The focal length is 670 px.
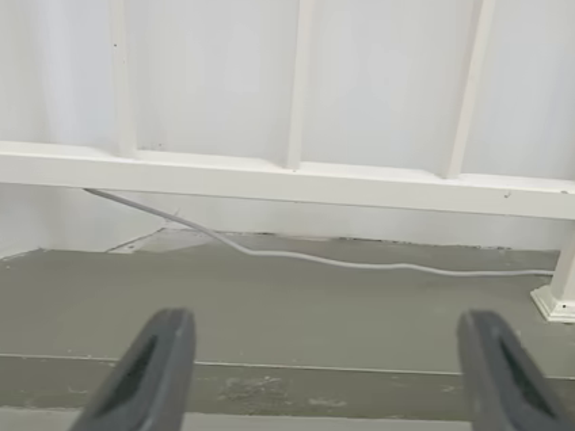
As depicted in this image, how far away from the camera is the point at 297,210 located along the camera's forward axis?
1.061m

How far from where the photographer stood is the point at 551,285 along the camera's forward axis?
2.961 feet

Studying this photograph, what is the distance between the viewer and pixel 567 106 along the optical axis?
3.375ft

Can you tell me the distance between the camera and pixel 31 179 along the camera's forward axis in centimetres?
78.2

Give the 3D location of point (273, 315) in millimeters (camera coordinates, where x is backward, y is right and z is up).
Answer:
(-843, -18, -128)

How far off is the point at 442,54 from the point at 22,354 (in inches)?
27.46

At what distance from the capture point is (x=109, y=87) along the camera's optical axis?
0.945 metres

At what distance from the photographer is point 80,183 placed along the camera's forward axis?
0.786 m

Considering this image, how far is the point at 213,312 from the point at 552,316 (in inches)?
17.80

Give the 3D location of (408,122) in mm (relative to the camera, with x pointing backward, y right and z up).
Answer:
(-1030, 185, 140)

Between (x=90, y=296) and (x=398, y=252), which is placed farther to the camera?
(x=398, y=252)

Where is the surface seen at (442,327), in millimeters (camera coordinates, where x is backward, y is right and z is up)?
(-841, 200, -144)

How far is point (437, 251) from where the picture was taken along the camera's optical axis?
1037 millimetres

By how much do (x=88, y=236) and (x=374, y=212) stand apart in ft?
1.447

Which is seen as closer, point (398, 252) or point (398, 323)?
point (398, 323)

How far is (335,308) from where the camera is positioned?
866 millimetres

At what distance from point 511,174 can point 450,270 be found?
0.208 meters

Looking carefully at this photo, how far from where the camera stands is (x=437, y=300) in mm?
904

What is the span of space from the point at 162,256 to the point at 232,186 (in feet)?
0.721

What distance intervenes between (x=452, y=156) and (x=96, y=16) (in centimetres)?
48.8
